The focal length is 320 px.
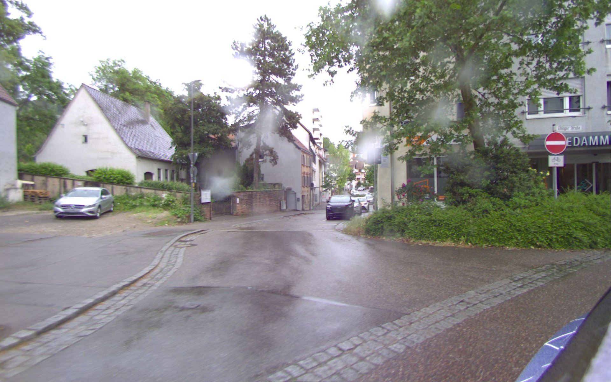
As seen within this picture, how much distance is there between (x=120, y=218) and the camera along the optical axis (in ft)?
51.2

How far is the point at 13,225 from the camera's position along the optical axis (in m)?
12.5

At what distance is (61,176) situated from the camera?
73.0 ft

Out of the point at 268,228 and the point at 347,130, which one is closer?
the point at 347,130

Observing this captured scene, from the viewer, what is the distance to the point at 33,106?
166ft

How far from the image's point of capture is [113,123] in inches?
1101

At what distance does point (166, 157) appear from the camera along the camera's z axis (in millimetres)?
33211

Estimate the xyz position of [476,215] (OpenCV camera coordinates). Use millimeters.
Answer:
(4997, 785, 9028)

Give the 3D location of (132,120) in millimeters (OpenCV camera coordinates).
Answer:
(-17317, -6566, 32423)

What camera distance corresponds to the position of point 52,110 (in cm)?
5378

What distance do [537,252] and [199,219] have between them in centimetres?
1679

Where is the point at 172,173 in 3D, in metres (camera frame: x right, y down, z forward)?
(-14.37, -1.52, 35.12)

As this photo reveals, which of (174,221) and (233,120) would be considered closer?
(174,221)

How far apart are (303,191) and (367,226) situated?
2640 centimetres

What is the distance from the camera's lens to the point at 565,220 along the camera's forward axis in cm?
790

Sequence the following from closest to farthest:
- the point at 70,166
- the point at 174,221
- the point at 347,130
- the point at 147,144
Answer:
1. the point at 347,130
2. the point at 174,221
3. the point at 70,166
4. the point at 147,144

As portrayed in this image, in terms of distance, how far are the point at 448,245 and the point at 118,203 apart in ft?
61.8

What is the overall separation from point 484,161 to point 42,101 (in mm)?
68041

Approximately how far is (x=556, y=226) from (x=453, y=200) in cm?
282

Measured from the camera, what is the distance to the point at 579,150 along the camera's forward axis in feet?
49.8

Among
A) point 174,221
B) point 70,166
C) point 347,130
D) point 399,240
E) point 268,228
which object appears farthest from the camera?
point 70,166

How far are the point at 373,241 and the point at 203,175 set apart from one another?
2690cm

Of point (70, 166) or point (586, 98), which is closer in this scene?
point (586, 98)
